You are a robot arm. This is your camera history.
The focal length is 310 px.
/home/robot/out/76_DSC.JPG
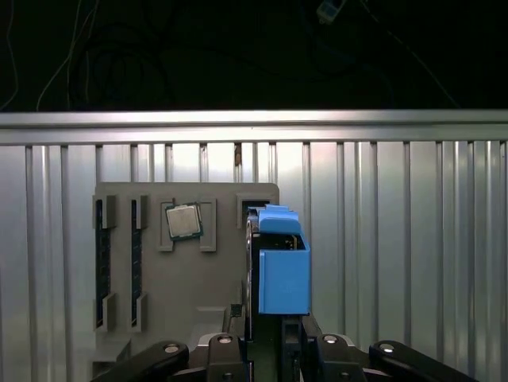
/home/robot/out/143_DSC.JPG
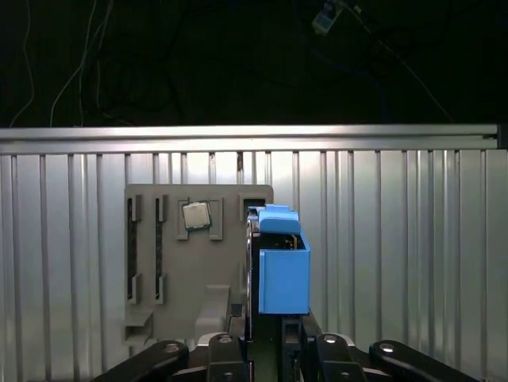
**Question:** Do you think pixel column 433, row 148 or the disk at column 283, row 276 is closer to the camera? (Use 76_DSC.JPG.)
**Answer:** disk at column 283, row 276

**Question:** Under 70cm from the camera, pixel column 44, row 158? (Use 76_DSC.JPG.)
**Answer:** yes

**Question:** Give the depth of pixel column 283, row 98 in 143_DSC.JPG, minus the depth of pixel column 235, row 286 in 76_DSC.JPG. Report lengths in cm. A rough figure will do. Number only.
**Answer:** 88

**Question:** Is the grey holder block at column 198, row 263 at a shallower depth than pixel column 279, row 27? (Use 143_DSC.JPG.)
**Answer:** yes

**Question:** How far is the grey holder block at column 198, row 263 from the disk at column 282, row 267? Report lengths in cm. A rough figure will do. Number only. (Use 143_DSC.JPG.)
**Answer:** 34

